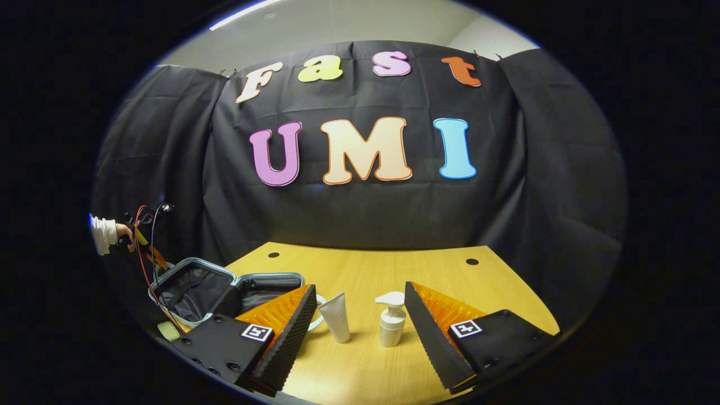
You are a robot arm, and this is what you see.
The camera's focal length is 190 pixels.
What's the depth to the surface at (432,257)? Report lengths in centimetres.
That's 68.2 cm.
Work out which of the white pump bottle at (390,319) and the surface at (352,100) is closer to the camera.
The white pump bottle at (390,319) is closest.
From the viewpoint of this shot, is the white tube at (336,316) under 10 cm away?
no
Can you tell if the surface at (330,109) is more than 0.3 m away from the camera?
yes
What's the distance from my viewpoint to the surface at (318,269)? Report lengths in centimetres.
64.6 cm from the camera.
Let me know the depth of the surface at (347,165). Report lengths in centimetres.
Roughly 72.0 cm from the viewpoint.
